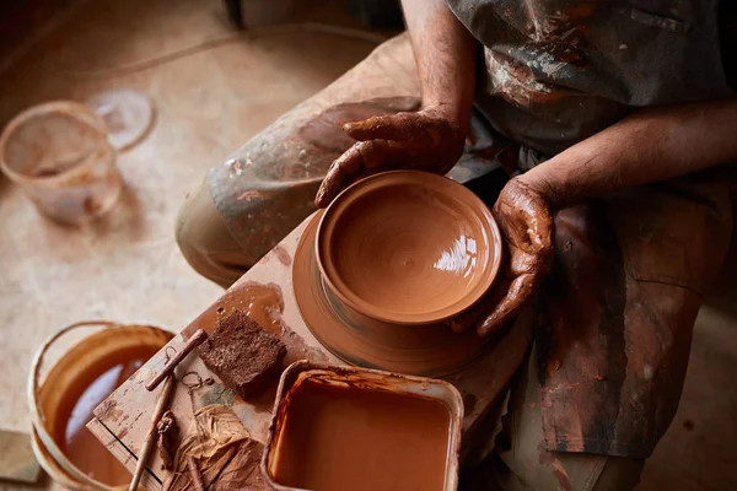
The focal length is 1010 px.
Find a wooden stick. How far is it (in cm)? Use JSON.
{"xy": [177, 359], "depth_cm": 106.9}
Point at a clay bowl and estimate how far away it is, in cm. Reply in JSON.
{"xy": [407, 247], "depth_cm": 113.2}
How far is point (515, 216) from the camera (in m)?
1.089
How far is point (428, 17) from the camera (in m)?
1.244
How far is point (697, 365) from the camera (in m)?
1.558
